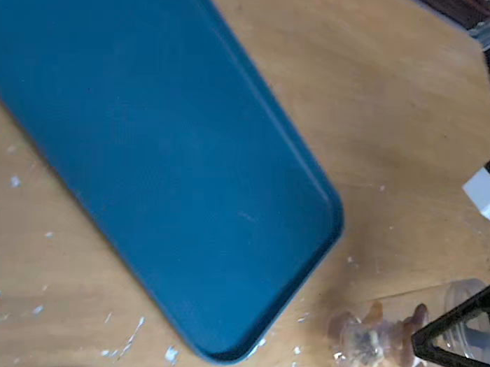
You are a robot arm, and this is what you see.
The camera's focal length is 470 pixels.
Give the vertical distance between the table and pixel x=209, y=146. 0.000m
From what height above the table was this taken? 0.320m
